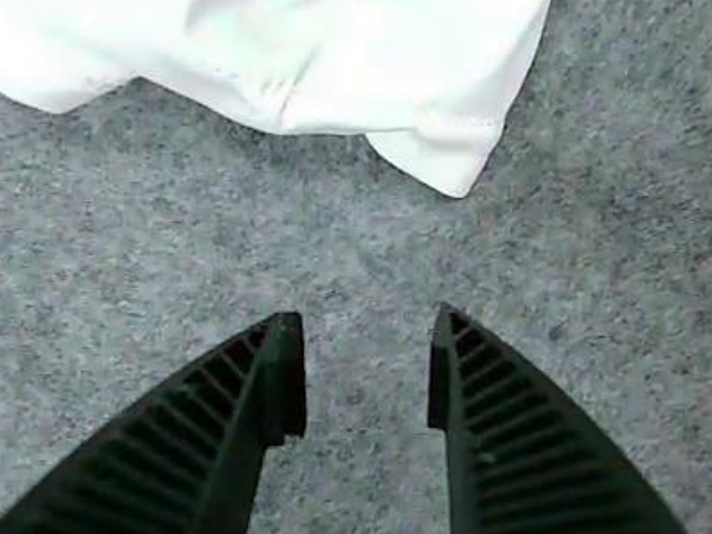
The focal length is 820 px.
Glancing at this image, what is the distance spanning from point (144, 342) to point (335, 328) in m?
0.048

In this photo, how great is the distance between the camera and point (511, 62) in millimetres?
157

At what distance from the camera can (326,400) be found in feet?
0.704

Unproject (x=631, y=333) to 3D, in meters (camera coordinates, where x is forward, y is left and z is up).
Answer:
(0.212, -0.070, -0.017)

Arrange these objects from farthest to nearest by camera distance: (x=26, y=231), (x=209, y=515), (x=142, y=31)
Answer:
(x=26, y=231) → (x=142, y=31) → (x=209, y=515)

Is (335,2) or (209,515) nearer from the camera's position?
(209,515)

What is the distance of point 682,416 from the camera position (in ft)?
0.731

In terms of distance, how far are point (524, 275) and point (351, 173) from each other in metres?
0.051

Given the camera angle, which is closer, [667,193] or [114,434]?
[114,434]

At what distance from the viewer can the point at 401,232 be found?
19.5 cm

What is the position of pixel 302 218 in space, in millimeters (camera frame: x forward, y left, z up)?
(192, 13, 11)

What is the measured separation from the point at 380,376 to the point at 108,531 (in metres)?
0.129

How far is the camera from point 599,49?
7.15 inches

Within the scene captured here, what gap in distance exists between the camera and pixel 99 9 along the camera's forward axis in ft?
0.427

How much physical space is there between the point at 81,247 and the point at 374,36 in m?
0.091

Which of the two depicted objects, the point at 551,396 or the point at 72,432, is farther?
the point at 72,432

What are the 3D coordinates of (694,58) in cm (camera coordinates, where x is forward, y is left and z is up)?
(18.4, -7.6, 4.7)

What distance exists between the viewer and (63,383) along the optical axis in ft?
0.684

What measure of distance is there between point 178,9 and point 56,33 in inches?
0.98

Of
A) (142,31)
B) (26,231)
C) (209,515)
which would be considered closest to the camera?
(209,515)

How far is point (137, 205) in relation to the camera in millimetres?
190

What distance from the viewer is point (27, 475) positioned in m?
0.219

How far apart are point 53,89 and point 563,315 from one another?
132 millimetres
